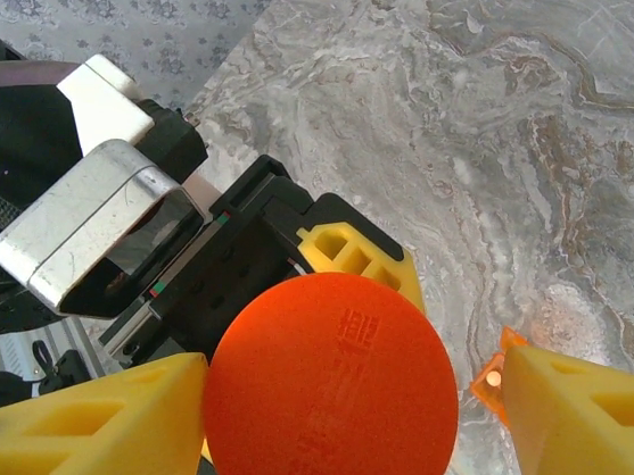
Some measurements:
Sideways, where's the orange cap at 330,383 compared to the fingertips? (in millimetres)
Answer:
left by 5 millimetres
